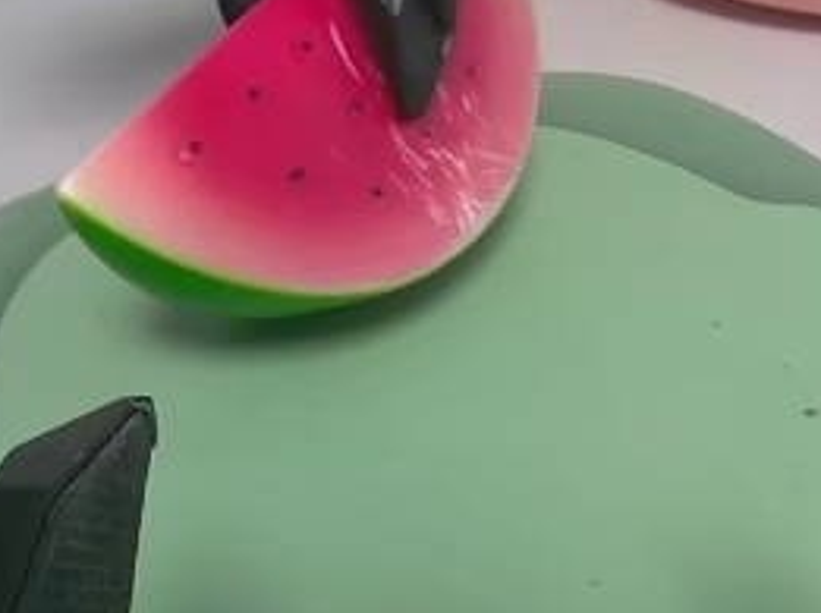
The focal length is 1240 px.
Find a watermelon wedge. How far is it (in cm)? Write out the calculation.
Position in the image: (275, 187)
Opposite edges: (246, 16), (461, 250)
Size in pixels = √((461 − 246)² + (250 − 16)²) = 318 px
Real size ≈ 6.3 cm
Distance from the camera = focal length × real size ÷ size in pixels = 1240 × 6.3 ÷ 318 = 24.6 cm
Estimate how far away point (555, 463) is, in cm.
22.8
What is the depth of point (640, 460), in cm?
22.8
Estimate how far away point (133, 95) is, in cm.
35.6
